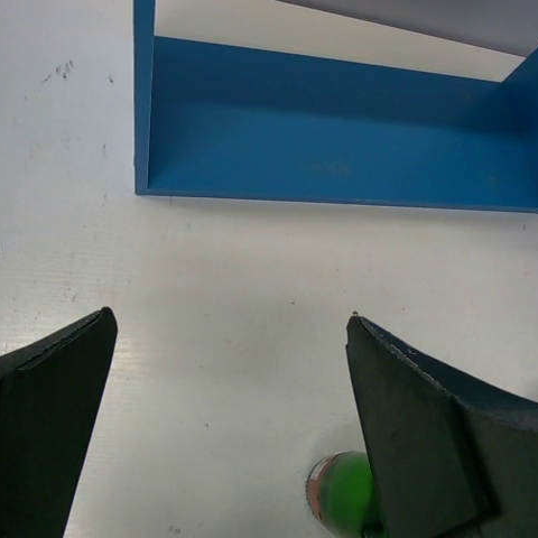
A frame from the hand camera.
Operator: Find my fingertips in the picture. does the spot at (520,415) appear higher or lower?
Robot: Lower.
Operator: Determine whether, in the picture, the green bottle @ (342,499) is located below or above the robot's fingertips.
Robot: Below.
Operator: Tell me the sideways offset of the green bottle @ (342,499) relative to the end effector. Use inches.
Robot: Right by 3.0 in.
